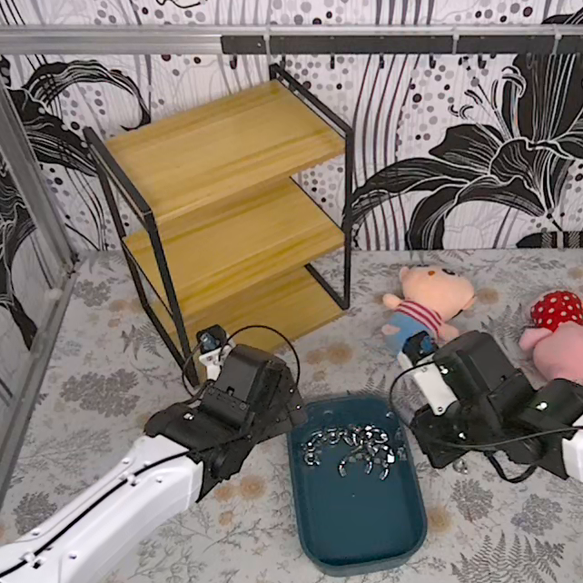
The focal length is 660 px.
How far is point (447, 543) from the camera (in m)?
0.894
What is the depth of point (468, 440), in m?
0.715
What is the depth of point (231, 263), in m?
0.991
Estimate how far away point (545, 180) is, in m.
1.159
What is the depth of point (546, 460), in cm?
60.0
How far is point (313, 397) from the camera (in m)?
1.040
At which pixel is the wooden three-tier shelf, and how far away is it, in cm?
(234, 211), 107.1 cm
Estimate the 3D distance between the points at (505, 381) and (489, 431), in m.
0.053
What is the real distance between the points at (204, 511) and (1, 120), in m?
0.667
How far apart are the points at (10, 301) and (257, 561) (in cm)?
60.0
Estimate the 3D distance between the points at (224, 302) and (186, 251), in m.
0.128
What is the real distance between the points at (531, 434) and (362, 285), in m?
0.636
